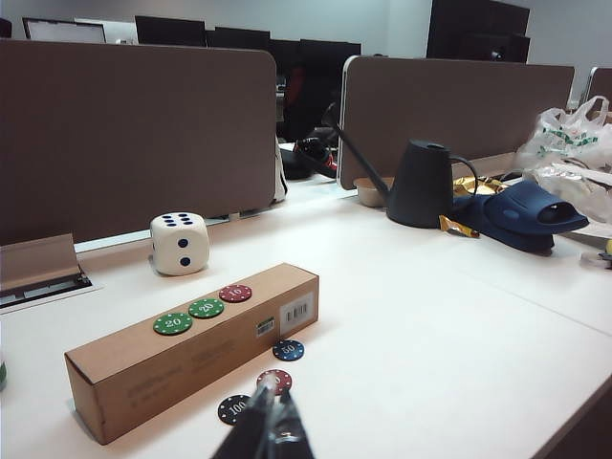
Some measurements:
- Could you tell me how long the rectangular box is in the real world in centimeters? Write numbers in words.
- twenty-nine centimetres
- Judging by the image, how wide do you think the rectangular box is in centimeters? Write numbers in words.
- nine centimetres
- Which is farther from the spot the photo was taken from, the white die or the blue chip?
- the white die
